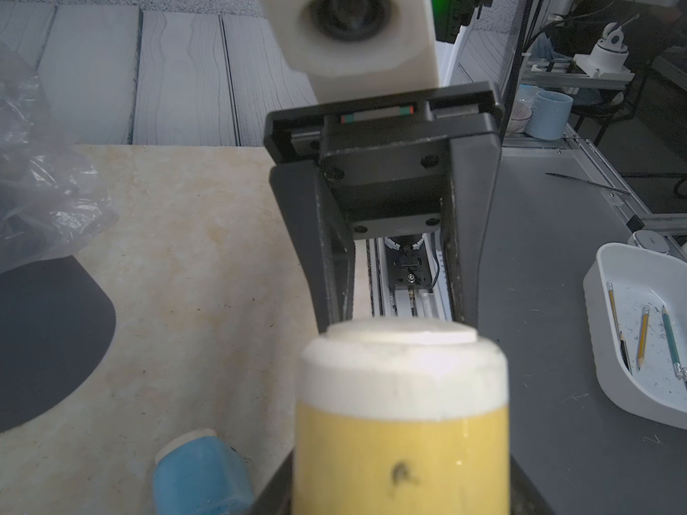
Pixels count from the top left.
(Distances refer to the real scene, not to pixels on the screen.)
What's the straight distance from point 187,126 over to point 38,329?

Straight line: 20 inches.

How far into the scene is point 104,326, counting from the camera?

Somewhere near 17 inches.

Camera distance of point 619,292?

Roughly 18 inches from the viewpoint.

